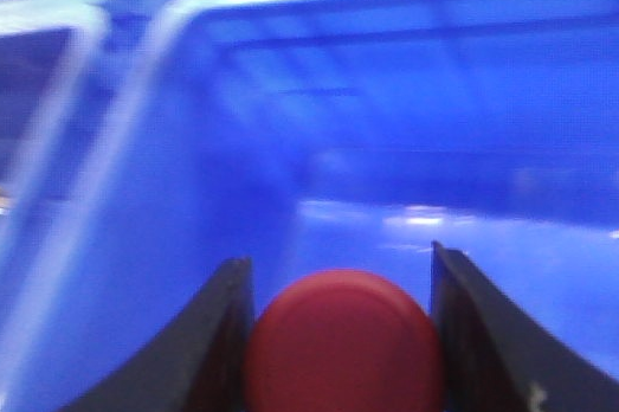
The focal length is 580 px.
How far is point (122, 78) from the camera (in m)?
0.344
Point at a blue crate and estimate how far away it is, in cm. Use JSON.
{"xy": [504, 104], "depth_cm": 30.8}
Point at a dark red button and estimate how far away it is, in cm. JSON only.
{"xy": [343, 359], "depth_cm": 9.9}
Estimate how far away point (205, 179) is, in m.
0.321
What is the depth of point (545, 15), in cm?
24.0
